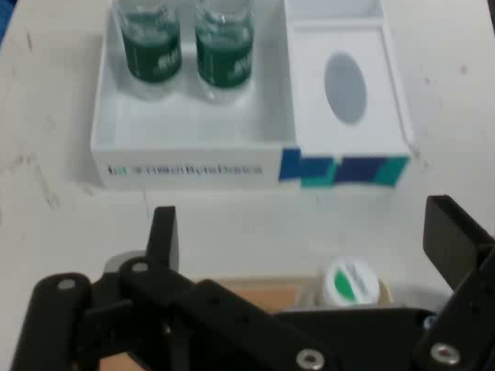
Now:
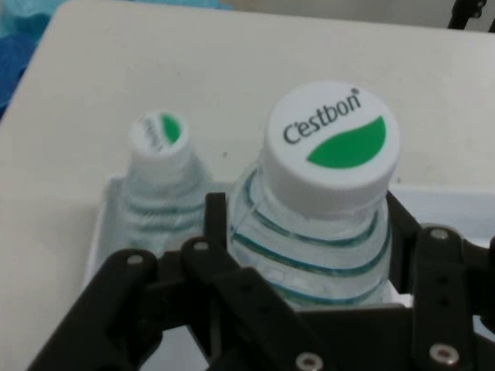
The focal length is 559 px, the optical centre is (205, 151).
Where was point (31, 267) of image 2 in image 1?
[61, 73]
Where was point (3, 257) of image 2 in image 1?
[41, 68]
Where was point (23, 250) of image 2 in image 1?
[54, 64]
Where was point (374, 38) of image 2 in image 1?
out of view
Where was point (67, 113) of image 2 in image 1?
out of view
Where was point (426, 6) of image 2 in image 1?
out of view
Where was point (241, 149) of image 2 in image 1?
out of view
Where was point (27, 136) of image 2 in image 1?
out of view
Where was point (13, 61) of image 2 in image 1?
out of view
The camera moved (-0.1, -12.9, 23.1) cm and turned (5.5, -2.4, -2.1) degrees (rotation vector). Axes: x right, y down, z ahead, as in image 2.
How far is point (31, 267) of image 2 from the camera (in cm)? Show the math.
In image 1: (61, 73)
Lens distortion: small
Without the rotation = (61, 73) rotated by (-5.5, 2.4, 2.1) degrees = (89, 123)
Parallax in y = 123 - 267 = -144 px
Pixels from centre = 123 - 151 = -28 px
Depth = (focal length × move down - pixels from centre × move ahead) / parallax = (559 × (-12.9) - (-28) × 23.1) / (-144) = (-7211.1 - (-646.8)) / (-144) = -6564.3 / (-144) = 45.6 cm
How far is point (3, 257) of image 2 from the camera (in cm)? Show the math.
In image 1: (41, 68)
Lens distortion: small
Without the rotation = (41, 68) rotated by (-5.5, 2.4, 2.1) degrees = (70, 117)
Parallax in y = 117 - 257 = -140 px
Pixels from centre = 117 - 151 = -34 px
Depth = (focal length × move down - pixels from centre × move ahead) / parallax = (559 × (-12.9) - (-34) × 23.1) / (-140) = (-7211.1 - (-785.4)) / (-140) = -6425.7 / (-140) = 45.9 cm
